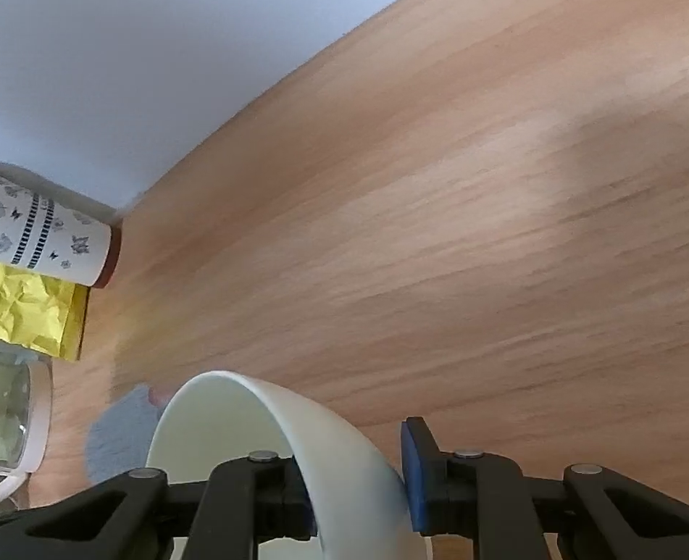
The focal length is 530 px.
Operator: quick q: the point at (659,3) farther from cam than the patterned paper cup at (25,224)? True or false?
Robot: False
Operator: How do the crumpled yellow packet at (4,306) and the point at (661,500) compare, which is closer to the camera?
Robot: The point at (661,500)
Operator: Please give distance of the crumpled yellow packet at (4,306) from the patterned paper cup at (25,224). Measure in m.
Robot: 0.122 meters
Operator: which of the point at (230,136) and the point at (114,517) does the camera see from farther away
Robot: The point at (230,136)
